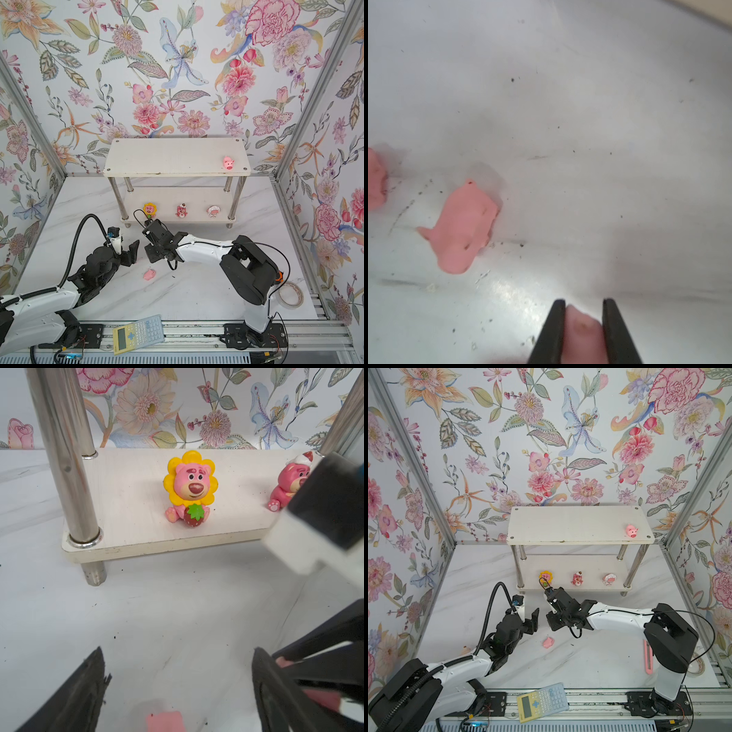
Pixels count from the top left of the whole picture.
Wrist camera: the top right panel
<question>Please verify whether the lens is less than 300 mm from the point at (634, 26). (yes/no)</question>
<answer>Yes.</answer>
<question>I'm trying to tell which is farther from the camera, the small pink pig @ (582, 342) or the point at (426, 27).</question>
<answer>The point at (426, 27).</answer>
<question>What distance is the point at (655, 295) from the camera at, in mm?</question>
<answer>Around 126 mm.</answer>
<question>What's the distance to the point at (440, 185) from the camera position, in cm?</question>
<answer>Around 17.4 cm.</answer>
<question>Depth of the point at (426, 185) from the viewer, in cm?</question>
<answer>Around 17.8 cm.</answer>
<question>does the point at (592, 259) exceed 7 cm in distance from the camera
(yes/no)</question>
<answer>Yes.</answer>
